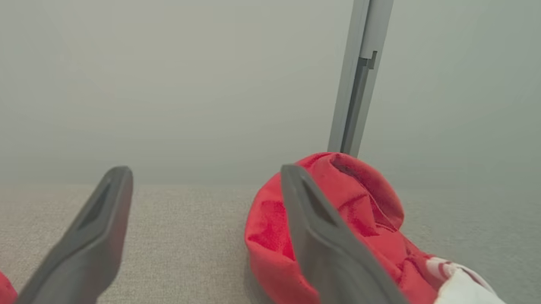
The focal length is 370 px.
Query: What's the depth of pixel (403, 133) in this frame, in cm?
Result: Roughly 82.4cm from the viewpoint.
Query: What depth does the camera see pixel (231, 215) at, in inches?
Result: I'd say 16.1in.
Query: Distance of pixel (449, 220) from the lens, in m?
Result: Close to 0.450m.
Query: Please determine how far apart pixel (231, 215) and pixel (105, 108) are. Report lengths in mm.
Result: 391mm or so.
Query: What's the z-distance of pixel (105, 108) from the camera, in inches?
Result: Maybe 26.0in.
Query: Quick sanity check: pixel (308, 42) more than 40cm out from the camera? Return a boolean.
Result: True
